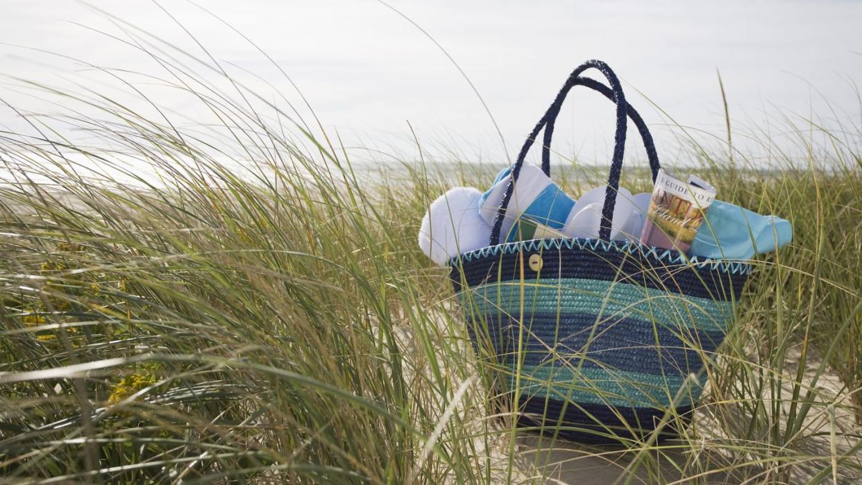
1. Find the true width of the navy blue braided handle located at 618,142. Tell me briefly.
Around 0.2 m across.
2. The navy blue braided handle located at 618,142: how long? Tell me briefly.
0.3 m or so.
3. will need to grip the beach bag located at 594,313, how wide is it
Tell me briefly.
Approximately 0.6 m.
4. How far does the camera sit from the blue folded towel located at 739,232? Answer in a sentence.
It's about 1.8 m away.
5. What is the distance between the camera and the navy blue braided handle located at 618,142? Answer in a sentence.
It's about 1.8 m away.
